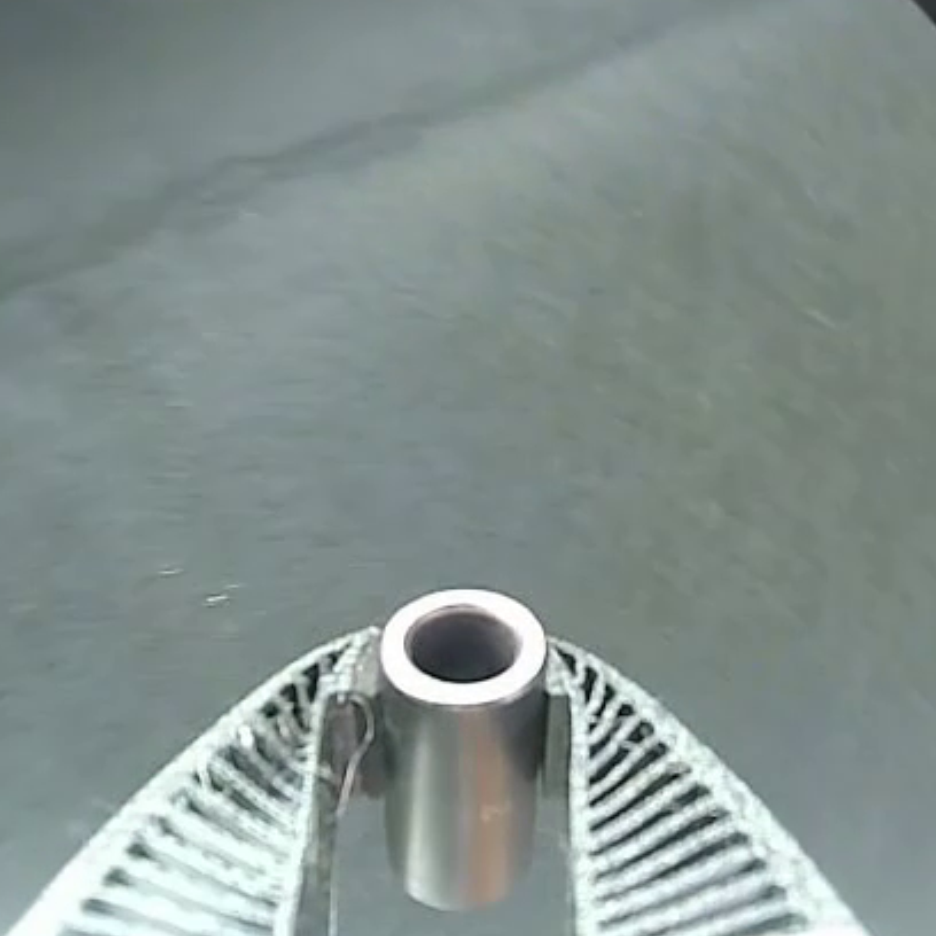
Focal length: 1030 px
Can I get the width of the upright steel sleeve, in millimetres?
Just about 21 millimeters.

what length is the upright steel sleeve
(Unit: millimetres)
around 44 millimeters

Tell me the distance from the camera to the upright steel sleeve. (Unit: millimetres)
Somewhere near 121 millimeters.

